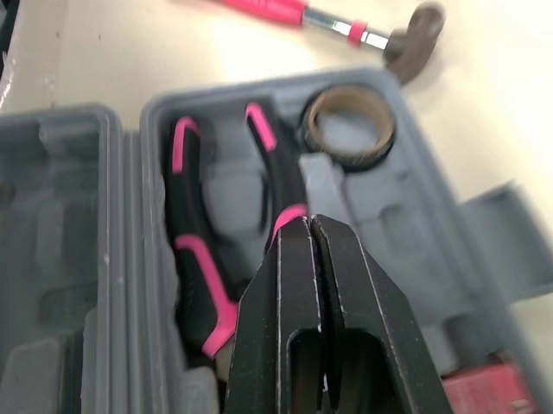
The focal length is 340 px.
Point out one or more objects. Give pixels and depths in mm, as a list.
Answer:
- pliers (196, 258): 120 mm

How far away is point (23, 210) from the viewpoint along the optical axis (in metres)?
0.139

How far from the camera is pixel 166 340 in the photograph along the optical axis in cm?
11.0

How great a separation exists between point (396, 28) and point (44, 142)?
20.4 centimetres

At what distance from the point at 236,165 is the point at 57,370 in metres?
0.099

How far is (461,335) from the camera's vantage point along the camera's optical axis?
4.71 inches

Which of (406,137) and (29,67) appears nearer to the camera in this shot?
(406,137)

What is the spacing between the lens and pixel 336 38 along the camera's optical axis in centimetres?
20.2

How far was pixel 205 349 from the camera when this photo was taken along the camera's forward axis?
108 millimetres

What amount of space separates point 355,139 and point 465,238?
0.062m

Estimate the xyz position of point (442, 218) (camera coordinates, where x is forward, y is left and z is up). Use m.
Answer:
(0.136, -0.067, -0.004)

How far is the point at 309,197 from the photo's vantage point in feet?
0.447

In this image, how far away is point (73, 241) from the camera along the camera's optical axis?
135mm

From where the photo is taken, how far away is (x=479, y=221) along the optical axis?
5.15 inches

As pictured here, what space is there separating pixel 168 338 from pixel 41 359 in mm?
41

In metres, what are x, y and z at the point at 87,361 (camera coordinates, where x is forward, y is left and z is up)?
(0.106, 0.059, -0.048)

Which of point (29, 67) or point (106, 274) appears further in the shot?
point (29, 67)

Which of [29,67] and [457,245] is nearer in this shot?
[457,245]
